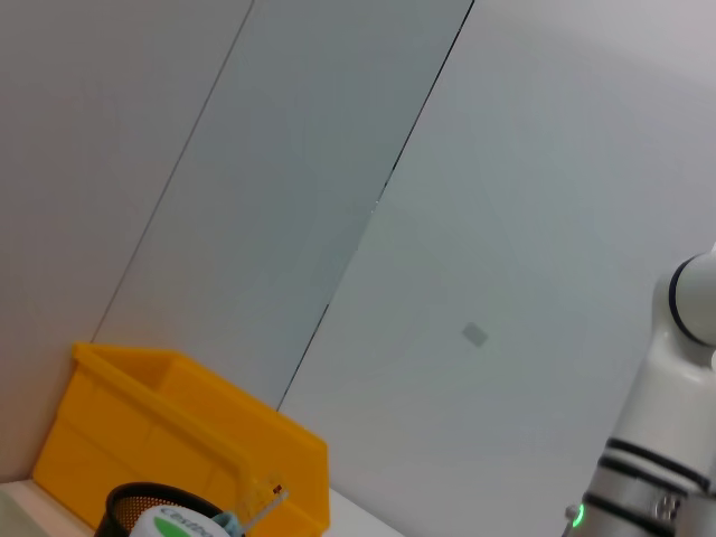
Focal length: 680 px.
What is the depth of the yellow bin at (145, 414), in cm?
55.4
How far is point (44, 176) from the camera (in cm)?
45.4
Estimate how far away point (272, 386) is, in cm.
89.0
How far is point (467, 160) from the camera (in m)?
0.909
